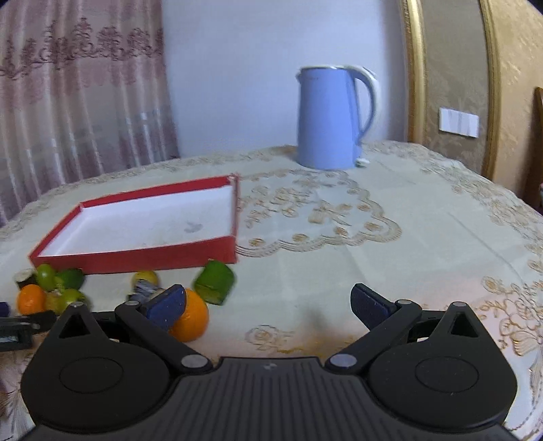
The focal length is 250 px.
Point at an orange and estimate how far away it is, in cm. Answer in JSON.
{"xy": [191, 325], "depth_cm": 16.8}
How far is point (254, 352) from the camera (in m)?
0.17
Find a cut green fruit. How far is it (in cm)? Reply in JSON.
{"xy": [216, 281], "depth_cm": 20.4}
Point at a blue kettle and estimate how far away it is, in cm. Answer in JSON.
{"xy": [331, 133], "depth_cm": 48.6}
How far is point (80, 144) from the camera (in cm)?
84.6
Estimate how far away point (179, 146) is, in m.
1.35
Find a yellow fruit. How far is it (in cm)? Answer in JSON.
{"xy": [149, 276], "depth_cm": 21.9}
